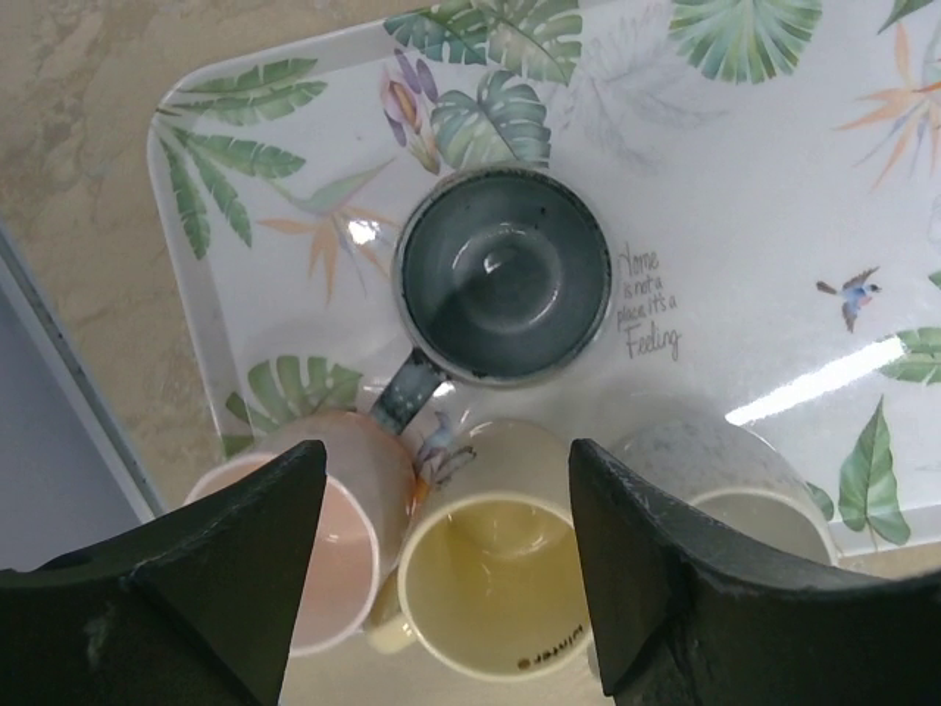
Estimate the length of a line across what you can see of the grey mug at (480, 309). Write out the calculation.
Physical size ≈ 7.6 cm
Edge pixels: (434, 190), (510, 384)
Size in pixels = √((510 - 434)² + (384 - 190)²) = 208 px
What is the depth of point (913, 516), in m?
0.30
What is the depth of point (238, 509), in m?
0.10
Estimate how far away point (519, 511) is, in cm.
30.5
